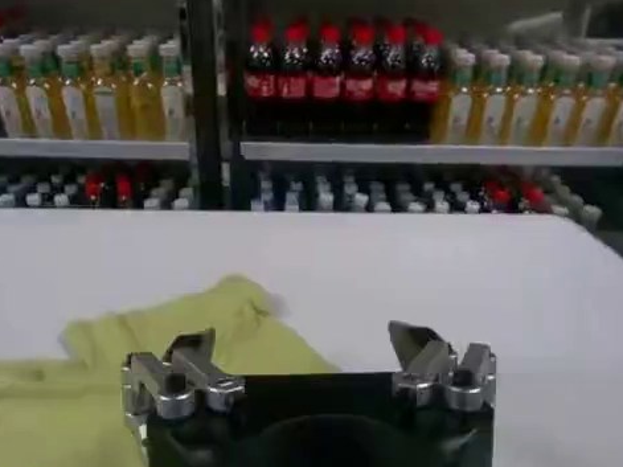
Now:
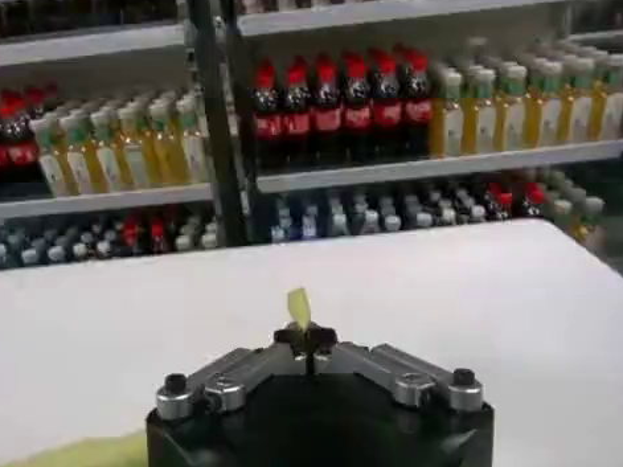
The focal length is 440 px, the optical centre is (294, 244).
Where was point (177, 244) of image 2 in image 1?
[146, 206]
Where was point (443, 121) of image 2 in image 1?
[449, 104]
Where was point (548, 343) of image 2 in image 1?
[590, 360]
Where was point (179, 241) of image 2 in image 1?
[147, 204]
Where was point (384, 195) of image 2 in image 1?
[374, 179]
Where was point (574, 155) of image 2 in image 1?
[578, 159]
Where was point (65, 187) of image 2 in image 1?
[21, 126]
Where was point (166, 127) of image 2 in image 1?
[144, 73]
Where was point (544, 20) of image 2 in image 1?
[563, 13]
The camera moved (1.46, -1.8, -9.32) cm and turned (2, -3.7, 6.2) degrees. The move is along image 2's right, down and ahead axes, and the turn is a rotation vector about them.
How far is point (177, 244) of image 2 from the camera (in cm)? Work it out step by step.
Same point in image 1: (146, 206)
Lens distortion: small
Corrected for the turn = (146, 206) rotated by (-2, 3.7, -6.2) degrees = (175, 236)
Parallax in y = 236 − 244 = -8 px, too small to triangulate
Estimated depth ≈ 117.2 cm
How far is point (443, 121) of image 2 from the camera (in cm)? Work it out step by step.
Same point in image 1: (449, 104)
Lens distortion: small
Corrected for the turn = (449, 104) rotated by (-2, 3.7, -6.2) degrees = (464, 100)
Parallax in x = 464 − 443 = 21 px
Pixels from centre = 464 − 294 = 170 px
Depth = (focal length × move right − pixels from centre × move ahead) / parallax = (440 × 1.46 − 170 × (-9.32)) / 21 = (642.4 − (-1584.4)) / 21 = 2226.8 / 21 = 106.0 cm
